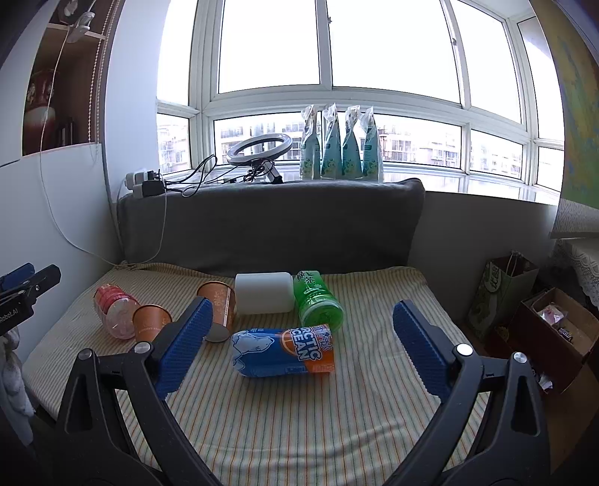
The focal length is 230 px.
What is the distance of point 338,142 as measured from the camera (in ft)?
2.064

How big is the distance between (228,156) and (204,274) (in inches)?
18.36

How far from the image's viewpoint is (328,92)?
106.2cm

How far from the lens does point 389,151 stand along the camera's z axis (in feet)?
3.960

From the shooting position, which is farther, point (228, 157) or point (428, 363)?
point (228, 157)

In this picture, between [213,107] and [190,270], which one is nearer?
[190,270]

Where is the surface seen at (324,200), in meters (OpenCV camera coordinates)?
(0.051, -0.078, 0.504)

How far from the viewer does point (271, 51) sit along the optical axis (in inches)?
39.22

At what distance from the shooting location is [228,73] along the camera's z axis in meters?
1.050

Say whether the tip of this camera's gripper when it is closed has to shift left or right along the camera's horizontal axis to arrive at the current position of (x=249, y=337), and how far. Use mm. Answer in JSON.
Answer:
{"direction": "left", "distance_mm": 63}

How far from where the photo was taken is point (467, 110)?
100.6 cm

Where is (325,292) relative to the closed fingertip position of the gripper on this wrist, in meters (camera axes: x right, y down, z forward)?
(0.037, 0.050, 0.221)

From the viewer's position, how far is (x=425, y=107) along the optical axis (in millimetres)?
1047

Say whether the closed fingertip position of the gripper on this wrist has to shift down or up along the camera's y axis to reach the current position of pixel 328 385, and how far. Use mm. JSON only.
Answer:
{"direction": "down", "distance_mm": 151}

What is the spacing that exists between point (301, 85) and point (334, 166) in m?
0.745

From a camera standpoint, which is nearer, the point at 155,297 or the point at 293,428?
the point at 293,428

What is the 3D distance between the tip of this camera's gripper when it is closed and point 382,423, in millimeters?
202

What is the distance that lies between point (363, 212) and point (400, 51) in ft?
4.089

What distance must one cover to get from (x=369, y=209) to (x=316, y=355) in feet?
1.167

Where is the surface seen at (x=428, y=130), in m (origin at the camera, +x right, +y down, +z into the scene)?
(0.771, -0.640, 1.135)

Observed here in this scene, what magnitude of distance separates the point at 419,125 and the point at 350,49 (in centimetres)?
60.9

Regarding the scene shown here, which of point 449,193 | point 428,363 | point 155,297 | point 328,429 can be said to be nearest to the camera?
point 428,363

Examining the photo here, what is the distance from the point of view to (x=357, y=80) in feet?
3.483

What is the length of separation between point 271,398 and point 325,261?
0.360 meters

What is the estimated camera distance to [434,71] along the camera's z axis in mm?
985

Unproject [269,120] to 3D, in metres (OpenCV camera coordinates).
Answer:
(-0.182, -0.657, 1.183)

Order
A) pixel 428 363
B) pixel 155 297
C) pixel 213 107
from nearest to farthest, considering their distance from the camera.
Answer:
pixel 428 363 → pixel 155 297 → pixel 213 107
